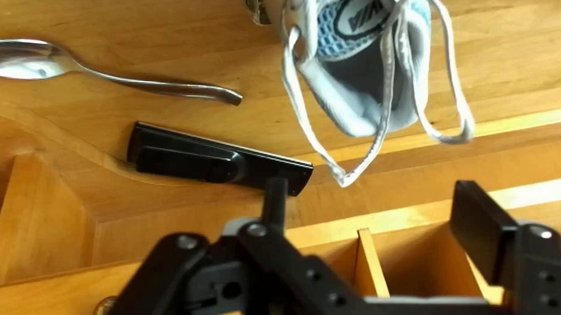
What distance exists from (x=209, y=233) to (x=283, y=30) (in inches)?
14.09

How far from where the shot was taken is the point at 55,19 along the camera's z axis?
12.85 inches

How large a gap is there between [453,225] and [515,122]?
1.354 ft

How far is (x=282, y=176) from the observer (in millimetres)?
481

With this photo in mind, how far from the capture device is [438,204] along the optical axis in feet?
1.108

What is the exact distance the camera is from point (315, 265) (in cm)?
9.8

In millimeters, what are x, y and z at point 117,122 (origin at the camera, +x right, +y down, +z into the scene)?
(-157, -33, 419)

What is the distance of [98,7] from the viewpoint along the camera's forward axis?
0.325 meters

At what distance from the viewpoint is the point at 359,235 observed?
0.318 meters

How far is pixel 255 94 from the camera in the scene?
0.419m

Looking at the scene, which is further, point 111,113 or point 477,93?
point 477,93

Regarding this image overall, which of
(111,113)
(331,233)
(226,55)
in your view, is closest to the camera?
(331,233)

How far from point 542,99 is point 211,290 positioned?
0.511 metres

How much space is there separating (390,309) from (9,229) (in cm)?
36.5

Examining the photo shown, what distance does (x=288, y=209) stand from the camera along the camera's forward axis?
511 mm

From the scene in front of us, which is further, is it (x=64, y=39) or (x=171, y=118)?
(x=171, y=118)

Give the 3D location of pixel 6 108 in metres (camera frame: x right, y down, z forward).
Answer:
(-0.234, -0.042, 0.376)

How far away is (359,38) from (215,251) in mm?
120

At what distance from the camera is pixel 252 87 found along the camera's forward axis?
411 mm

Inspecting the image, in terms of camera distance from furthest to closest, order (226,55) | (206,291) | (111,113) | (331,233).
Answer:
(111,113)
(226,55)
(331,233)
(206,291)

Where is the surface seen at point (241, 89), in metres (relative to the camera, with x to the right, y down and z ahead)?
(-0.037, -0.064, 0.412)

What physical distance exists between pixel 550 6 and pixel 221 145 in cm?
33.6

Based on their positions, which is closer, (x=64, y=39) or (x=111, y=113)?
(x=64, y=39)
